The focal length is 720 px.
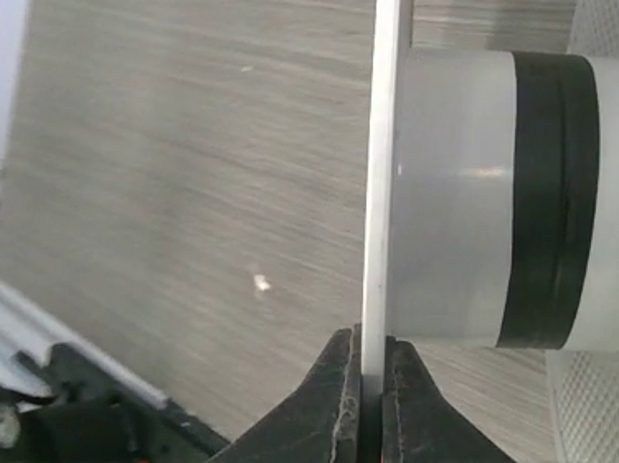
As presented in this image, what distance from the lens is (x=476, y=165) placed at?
0.15m

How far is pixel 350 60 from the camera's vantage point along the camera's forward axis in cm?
38.0

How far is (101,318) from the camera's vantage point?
1.731ft

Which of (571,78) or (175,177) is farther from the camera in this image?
(175,177)

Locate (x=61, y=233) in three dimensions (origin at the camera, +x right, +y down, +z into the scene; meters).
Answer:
(-0.186, 0.002, 0.565)

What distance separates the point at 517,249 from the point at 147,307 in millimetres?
377

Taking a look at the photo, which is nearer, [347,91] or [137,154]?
[347,91]

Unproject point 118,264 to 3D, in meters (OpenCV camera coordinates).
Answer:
(-0.132, 0.024, 0.516)

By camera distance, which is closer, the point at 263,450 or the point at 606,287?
the point at 263,450

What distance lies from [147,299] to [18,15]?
0.29 metres

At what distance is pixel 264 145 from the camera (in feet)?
1.38

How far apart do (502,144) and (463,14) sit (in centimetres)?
20.5

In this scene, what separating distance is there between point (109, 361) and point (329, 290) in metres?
0.21

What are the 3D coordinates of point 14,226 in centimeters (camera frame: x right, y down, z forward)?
(-24.0, -0.3, 61.5)

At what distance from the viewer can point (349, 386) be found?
111 mm

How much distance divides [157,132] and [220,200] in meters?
0.08

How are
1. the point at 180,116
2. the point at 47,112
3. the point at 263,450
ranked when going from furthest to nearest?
the point at 47,112 > the point at 180,116 > the point at 263,450

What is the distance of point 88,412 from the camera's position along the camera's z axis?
18.33 inches

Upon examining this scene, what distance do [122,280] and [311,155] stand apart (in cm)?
19.0

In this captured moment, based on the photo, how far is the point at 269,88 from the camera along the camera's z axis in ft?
1.38

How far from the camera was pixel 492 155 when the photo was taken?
5.90 inches

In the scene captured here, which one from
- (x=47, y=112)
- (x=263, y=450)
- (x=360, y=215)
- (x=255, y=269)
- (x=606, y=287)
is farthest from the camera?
(x=47, y=112)

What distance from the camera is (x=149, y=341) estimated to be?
48.9 centimetres
